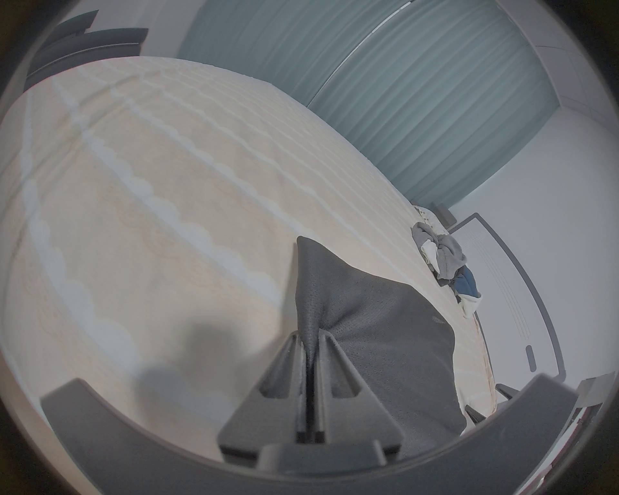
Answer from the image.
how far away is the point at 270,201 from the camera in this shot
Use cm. 15.9 cm
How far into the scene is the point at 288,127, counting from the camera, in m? 0.350 m
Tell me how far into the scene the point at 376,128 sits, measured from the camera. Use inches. 45.0 in
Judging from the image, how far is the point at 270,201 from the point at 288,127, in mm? 312 mm
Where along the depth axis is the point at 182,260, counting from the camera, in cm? 8.3 cm
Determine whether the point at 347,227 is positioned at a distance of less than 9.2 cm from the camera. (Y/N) N
